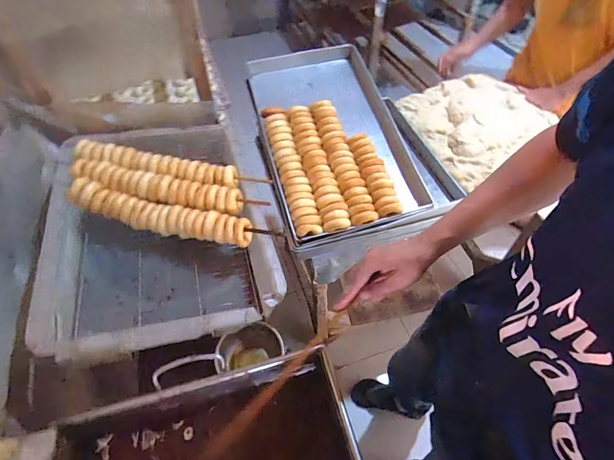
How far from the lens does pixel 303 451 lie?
688 mm

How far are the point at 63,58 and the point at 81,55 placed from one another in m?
0.06

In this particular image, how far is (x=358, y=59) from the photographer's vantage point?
1296 mm

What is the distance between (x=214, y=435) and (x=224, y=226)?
44.0 centimetres

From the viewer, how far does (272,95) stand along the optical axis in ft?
4.19

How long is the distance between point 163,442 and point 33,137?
34.91 inches

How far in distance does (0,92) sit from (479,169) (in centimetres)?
130.6

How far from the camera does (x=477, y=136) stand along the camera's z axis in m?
1.06

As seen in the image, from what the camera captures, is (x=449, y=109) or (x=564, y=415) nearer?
(x=564, y=415)

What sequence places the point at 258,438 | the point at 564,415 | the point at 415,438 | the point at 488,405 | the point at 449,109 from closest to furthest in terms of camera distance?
the point at 564,415, the point at 488,405, the point at 258,438, the point at 449,109, the point at 415,438

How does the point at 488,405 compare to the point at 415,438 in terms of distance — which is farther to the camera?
the point at 415,438

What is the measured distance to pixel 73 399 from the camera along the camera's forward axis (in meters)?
0.85

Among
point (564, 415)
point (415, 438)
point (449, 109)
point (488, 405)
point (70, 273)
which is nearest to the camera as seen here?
point (564, 415)

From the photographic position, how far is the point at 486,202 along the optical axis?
0.52 m

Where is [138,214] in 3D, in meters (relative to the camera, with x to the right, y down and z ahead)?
(-0.428, -0.040, 0.903)

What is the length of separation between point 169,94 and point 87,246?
737 millimetres

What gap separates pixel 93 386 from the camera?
0.89 metres

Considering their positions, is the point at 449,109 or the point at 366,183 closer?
the point at 366,183

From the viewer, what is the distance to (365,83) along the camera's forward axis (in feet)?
4.39

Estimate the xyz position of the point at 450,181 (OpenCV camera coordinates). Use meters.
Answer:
(0.408, -0.139, 1.012)

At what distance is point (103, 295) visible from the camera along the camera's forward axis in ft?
2.73

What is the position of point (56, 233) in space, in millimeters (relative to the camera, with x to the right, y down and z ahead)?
(-580, 9, 824)

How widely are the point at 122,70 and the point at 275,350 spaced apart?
1051 millimetres
